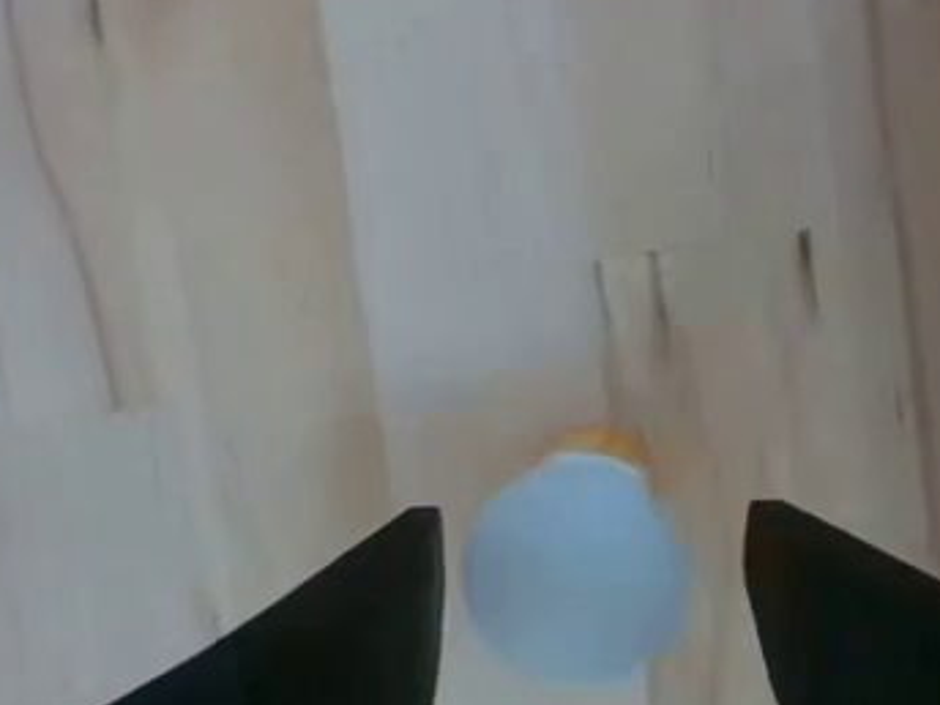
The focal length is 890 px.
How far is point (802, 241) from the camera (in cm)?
16.0
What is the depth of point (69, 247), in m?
0.178
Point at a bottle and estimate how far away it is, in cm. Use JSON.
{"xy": [575, 558], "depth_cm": 10.6}
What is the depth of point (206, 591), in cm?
18.0
